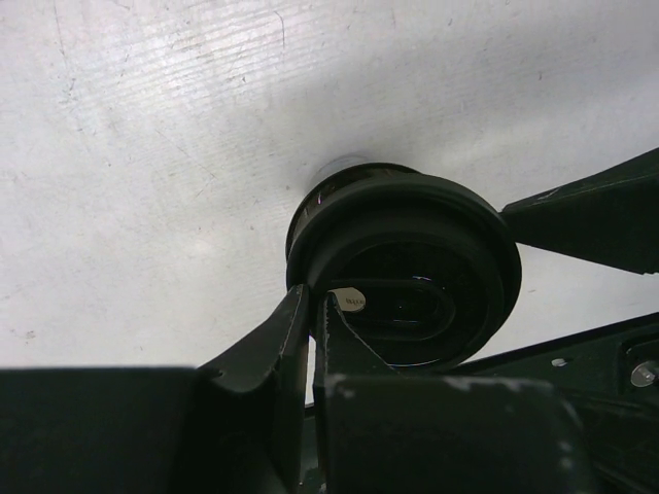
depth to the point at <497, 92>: 26.6 cm
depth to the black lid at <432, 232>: 12.9 cm
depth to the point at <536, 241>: 17.2 cm
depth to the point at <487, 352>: 35.4 cm
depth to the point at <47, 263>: 29.0 cm
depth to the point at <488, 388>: 3.3 cm
